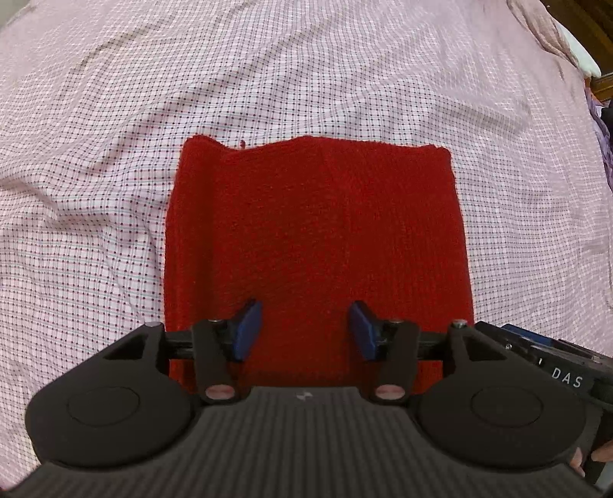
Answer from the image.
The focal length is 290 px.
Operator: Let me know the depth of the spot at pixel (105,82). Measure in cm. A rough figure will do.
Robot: 22 cm
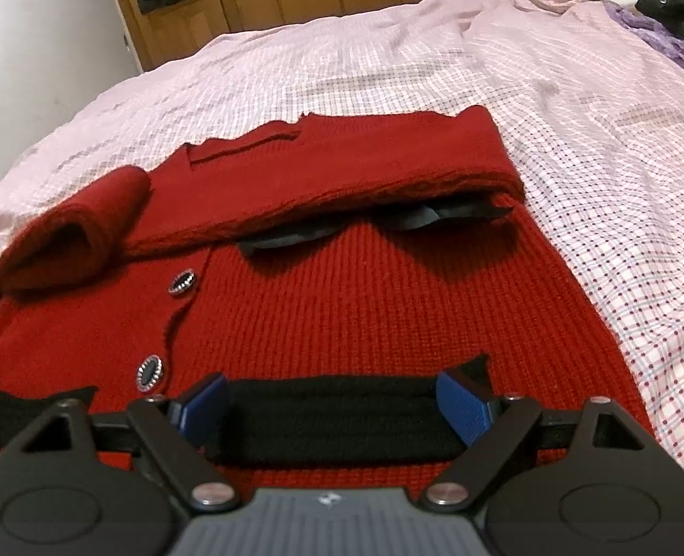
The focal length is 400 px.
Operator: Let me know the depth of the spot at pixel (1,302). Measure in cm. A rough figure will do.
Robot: 25 cm
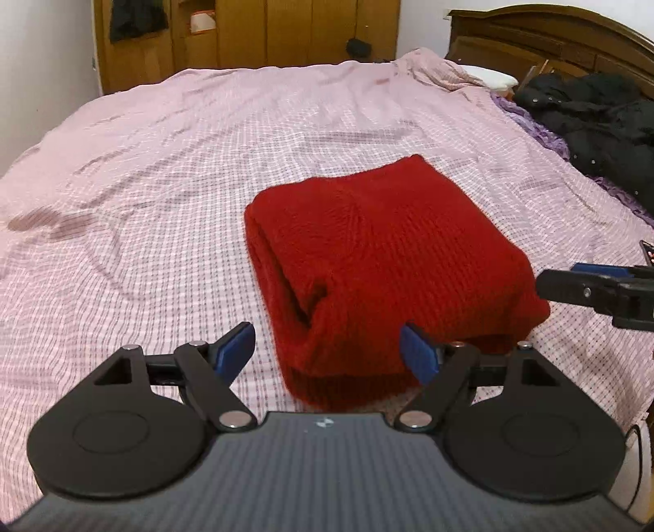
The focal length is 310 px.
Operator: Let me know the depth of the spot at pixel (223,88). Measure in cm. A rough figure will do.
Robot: 89 cm
